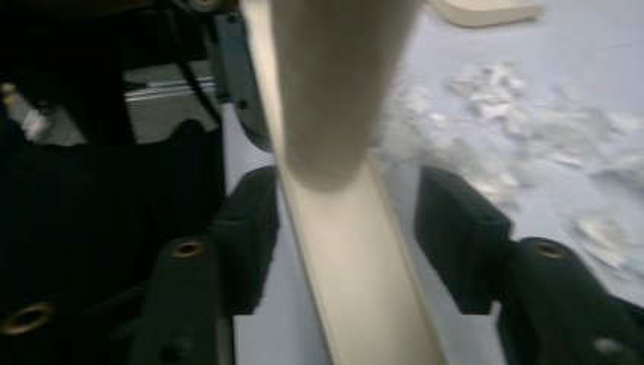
how far the spot at (x=243, y=225) from the brush near (x=342, y=228)
(Unit: mm)
Answer:
Roughly 29 millimetres.
Under 40 millimetres from the camera, the brush near (x=342, y=228)?
Answer:
Nope.
Along the viewing direction, how far away is the spot at (x=243, y=225), in mm?
Answer:
Roughly 75 millimetres.
The spot at (x=268, y=178) and the spot at (x=556, y=82): which is further from the camera?
Answer:
The spot at (x=556, y=82).
Say how far the spot at (x=483, y=63) is from the spot at (x=47, y=265). (Unit: mm)
Answer:
Roughly 374 millimetres.
What distance separates the spot at (x=555, y=95) from the camera, in mm?
Answer:
Roughly 279 millimetres.
